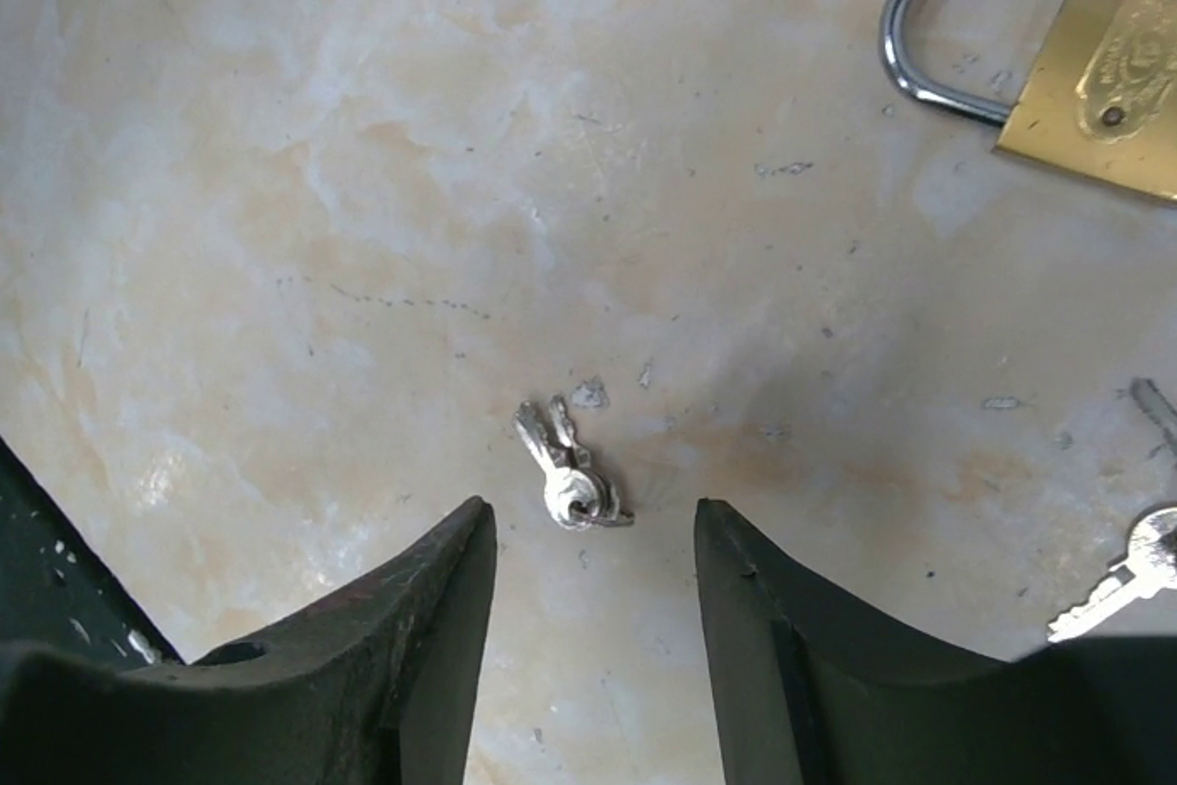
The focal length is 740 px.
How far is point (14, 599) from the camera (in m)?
0.26
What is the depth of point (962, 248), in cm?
13.8
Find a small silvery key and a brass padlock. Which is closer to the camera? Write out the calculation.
Small silvery key: at (579, 495), depth: about 17.3 cm
Brass padlock: at (1149, 72), depth: about 11.4 cm
Compare the depths: 11.4 < 17.3
Answer: brass padlock
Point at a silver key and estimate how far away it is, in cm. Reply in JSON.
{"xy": [1143, 575], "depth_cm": 13.3}
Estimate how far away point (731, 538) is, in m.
0.12
